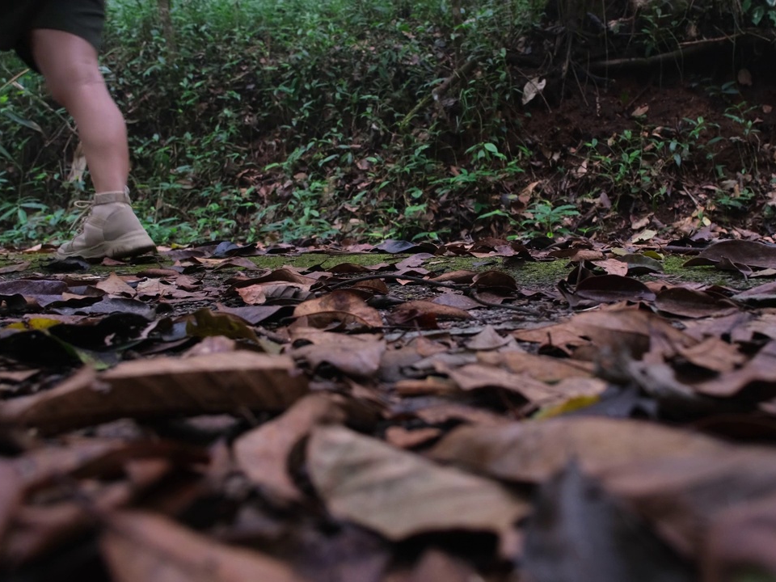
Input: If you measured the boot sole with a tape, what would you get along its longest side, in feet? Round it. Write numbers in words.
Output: One foot.
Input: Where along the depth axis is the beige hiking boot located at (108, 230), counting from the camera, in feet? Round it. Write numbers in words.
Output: Seven feet.
